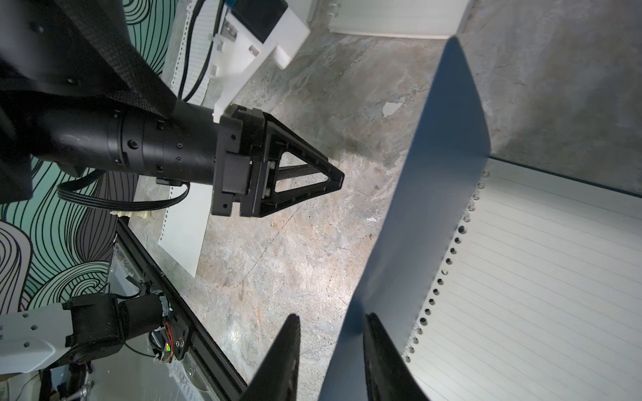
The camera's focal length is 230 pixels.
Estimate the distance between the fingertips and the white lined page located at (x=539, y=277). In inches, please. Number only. 7.3
